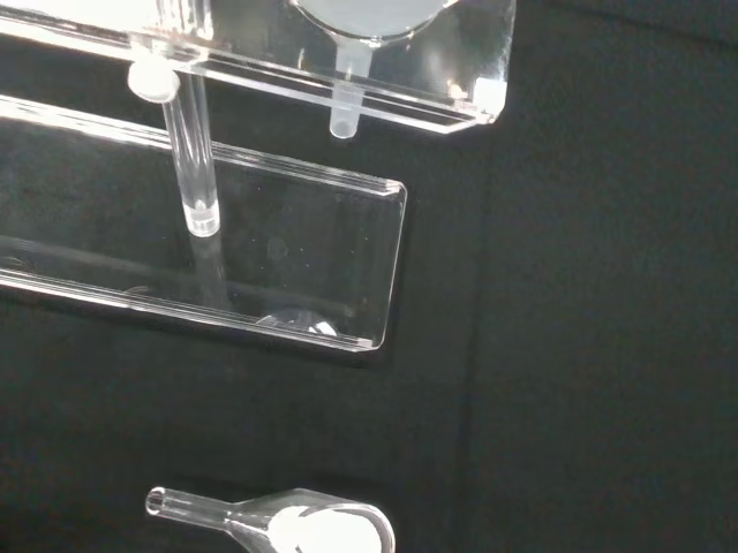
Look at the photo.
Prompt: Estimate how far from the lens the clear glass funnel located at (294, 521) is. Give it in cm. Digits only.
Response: 29.8

